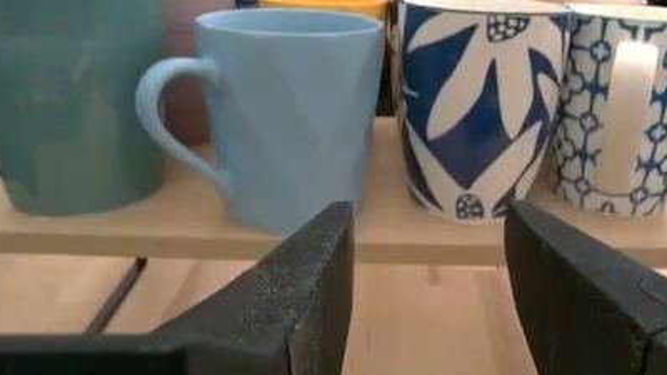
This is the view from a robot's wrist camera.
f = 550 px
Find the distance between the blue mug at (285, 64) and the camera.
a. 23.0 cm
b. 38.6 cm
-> a. 23.0 cm
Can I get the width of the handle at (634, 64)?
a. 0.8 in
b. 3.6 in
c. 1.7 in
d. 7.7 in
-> a. 0.8 in
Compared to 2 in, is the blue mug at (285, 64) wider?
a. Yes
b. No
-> a. Yes
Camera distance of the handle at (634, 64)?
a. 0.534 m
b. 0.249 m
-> b. 0.249 m
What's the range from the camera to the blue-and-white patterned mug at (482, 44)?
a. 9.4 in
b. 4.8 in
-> a. 9.4 in
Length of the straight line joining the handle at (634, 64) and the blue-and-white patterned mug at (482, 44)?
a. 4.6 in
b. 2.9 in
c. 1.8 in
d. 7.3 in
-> b. 2.9 in
